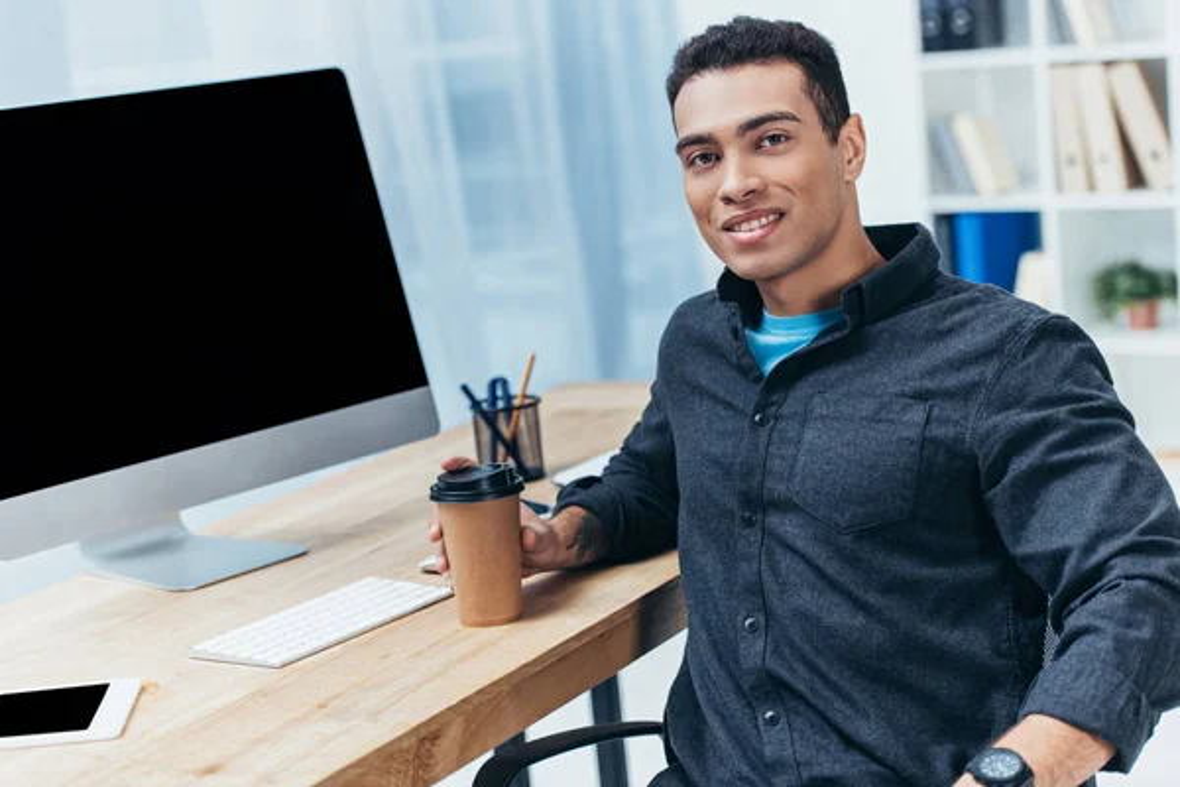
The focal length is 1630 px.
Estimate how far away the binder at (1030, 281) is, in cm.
415.6
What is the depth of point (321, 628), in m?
1.592
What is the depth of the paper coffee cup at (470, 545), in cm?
154.8
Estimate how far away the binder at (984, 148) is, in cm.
416.8
